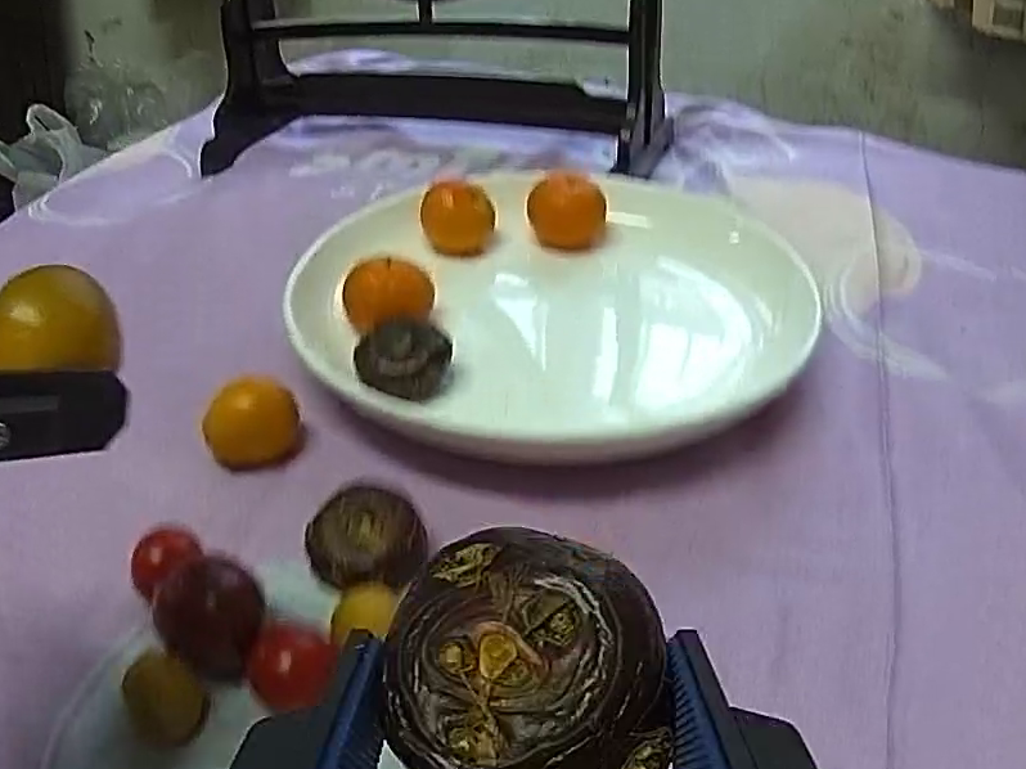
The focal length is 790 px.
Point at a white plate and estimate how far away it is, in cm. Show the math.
Position in the image: (639, 343)
Opposite edges: (283, 302), (817, 335)
Size in pixels = sqrt((817 - 283)**2 + (335 - 302)**2) = 535 px
Real size ~ 24.6 cm
Depth = focal length * real size / size in pixels = 790 * 24.6 / 535 = 36.3 cm
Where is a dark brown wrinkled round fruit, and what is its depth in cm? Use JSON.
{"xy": [525, 702], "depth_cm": 10.1}
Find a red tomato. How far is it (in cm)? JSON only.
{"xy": [289, 668], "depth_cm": 22.2}
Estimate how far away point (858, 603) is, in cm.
26.2
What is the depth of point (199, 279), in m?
0.443
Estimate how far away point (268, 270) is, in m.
0.445
